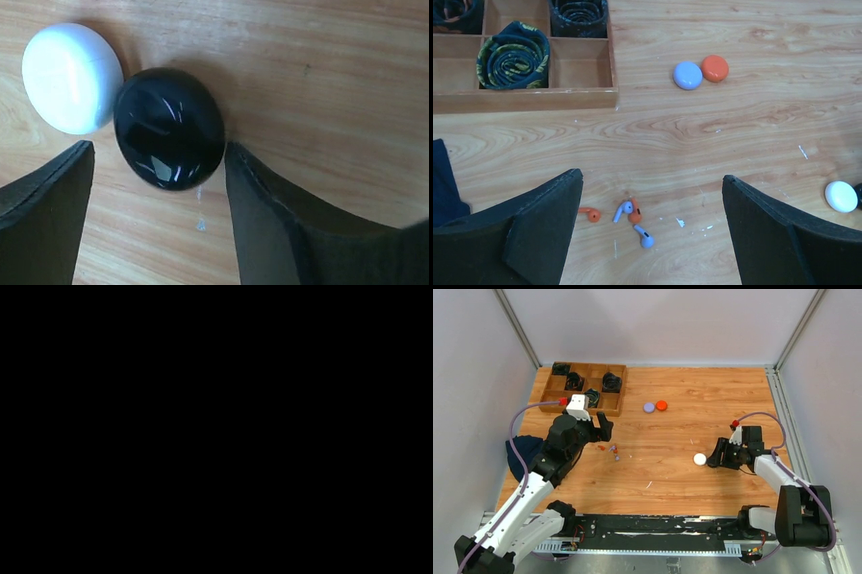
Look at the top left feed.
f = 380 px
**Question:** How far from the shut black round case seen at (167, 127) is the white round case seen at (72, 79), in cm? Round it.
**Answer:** About 5 cm.

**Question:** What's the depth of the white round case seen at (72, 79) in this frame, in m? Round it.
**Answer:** Somewhere near 0.15 m.

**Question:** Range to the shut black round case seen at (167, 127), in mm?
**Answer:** 133 mm, roughly.

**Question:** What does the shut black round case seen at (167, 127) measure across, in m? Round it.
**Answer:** I'd say 0.04 m.

